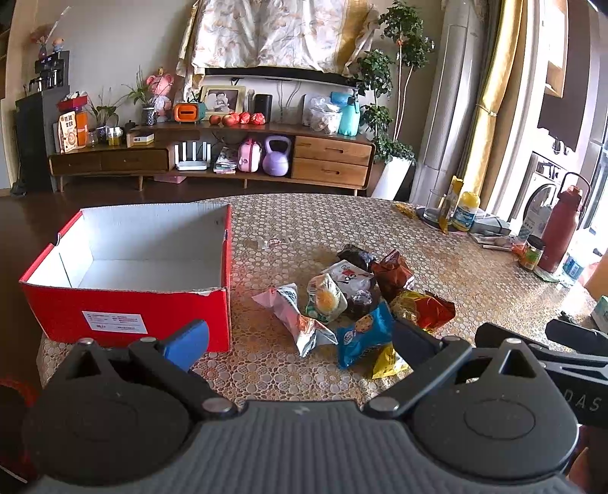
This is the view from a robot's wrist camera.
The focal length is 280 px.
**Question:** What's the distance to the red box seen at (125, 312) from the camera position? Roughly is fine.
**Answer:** 0.3 meters

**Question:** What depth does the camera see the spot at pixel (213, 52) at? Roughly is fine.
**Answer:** 1.5 meters

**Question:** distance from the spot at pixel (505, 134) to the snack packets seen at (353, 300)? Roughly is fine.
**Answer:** 1.8 meters

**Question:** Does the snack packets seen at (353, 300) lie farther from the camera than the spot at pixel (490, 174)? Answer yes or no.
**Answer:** No

